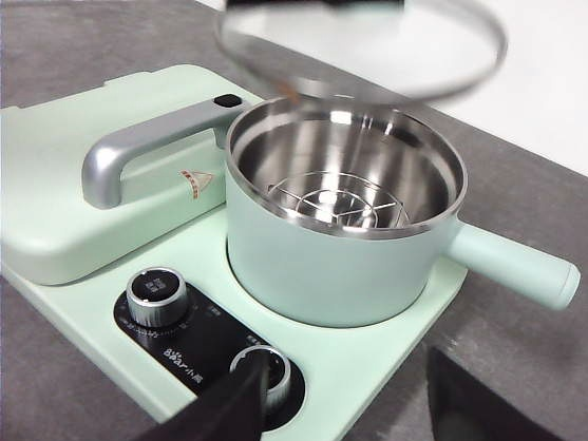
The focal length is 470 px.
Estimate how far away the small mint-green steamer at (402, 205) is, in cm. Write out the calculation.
Physical span ~ 14.4 cm
Endpoints: (402, 113), (402, 310)
Span in pixels = 310 - 113 = 197 px
Distance = focal length * physical span / span in pixels = 470 * 14.4 / 197 = 34.4 cm
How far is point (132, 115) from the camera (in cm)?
39.4
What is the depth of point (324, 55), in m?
0.763
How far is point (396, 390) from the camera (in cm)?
34.7
